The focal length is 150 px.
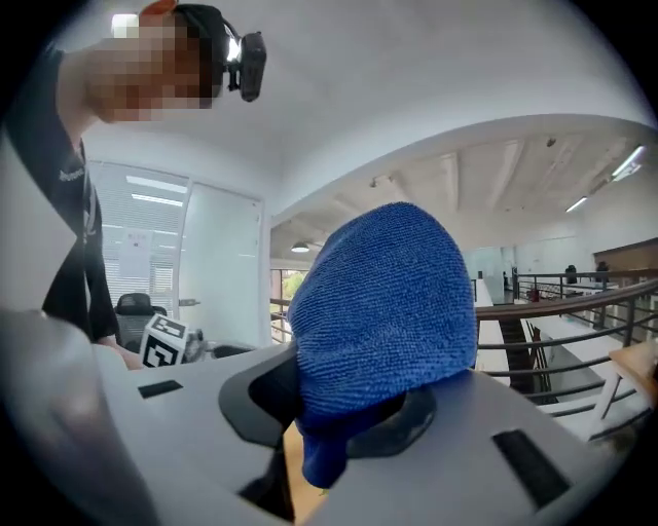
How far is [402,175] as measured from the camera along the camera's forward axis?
11.069 ft

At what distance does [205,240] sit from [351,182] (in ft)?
5.443

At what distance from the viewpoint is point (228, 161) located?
5.267 ft

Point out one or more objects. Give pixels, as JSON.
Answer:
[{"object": "cloth", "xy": [386, 299]}]

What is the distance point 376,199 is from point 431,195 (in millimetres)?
1797

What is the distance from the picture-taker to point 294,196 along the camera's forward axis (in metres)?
1.801

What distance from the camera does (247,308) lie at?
1.720 metres

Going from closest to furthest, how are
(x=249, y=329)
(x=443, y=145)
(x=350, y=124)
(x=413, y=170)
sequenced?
(x=443, y=145) → (x=350, y=124) → (x=249, y=329) → (x=413, y=170)

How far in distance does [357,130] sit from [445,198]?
15.618 ft

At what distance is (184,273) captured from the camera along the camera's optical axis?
1246mm

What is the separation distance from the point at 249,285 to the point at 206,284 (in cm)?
50.2

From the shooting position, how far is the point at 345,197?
4326mm

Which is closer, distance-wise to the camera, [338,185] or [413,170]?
[338,185]

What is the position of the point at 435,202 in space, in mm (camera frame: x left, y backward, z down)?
(-3638, -4582, -2089)

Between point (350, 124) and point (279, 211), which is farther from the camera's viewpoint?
point (279, 211)

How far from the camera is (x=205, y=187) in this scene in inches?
55.92

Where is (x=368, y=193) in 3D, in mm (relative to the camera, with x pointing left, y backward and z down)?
(-1112, -4179, -2001)

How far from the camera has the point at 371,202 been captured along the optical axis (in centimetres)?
471.7
